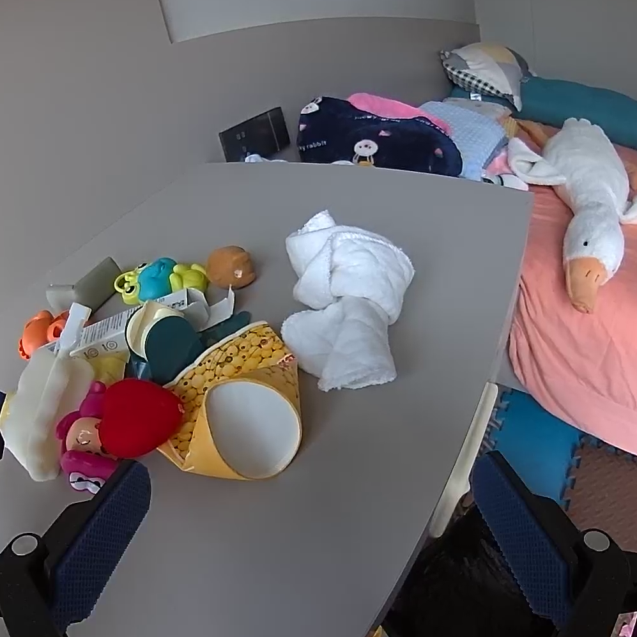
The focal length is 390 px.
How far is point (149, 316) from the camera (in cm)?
22.4
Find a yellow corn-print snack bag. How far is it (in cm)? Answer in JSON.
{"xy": [241, 412], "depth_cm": 17.5}
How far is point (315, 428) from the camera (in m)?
0.207
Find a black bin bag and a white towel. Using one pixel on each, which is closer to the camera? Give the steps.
Black bin bag: at (471, 610), depth: about 63.3 cm
White towel: at (349, 297), depth: about 21.5 cm
Depths: 21.5 < 63.3
Answer: white towel
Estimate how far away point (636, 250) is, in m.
0.662
